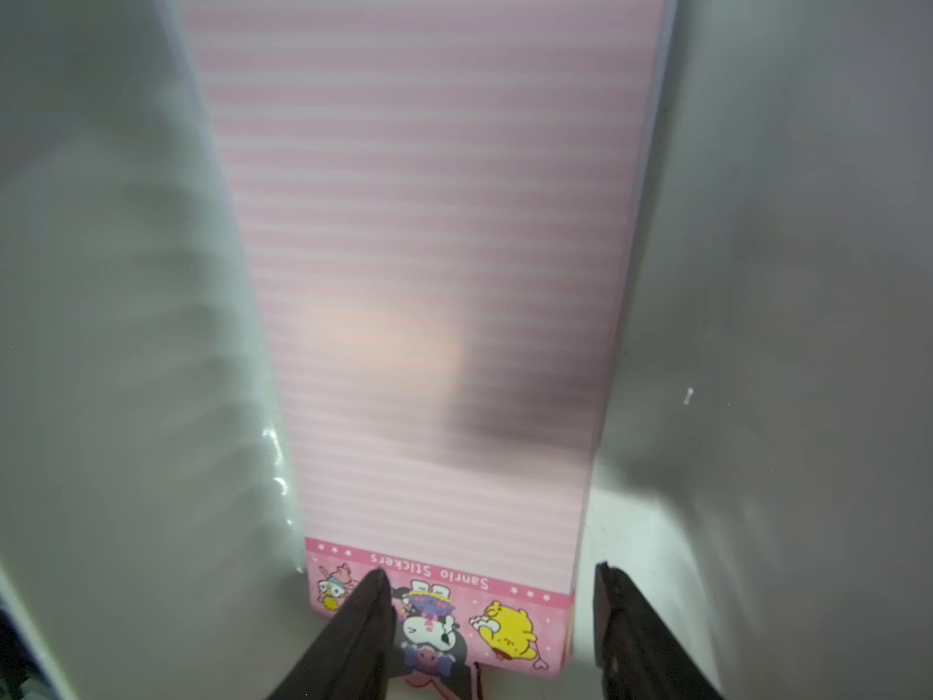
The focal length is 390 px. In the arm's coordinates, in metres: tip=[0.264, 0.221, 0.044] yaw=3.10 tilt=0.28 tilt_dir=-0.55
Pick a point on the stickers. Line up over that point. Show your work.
Stickers: at (438, 304)
Where the gripper would land: (514, 507)
Gap right in the image ≈ -0.020 m
Gap up in the image ≈ 0.059 m
Image right, in the arm's axes = (cos(yaw), sin(yaw)) = (cos(3.10), sin(3.10)) = (-0.999, 0.042)
Image up, in the arm's axes = (-sin(yaw), cos(yaw)) = (-0.042, -0.999)
Move = gap right × image right + gap up × image up = -0.020 × (-0.999, 0.042) + 0.059 × (-0.042, -0.999) = (0.018, -0.060) m
New position = tip + move = (0.264, 0.221) + (0.018, -0.060) = (0.282, 0.161) m
Length of the move = √(0.018² + (-0.060)²) = 0.063 m
Lined up already (within 0.02 m)? 0.063 ≥ 0.02, so no
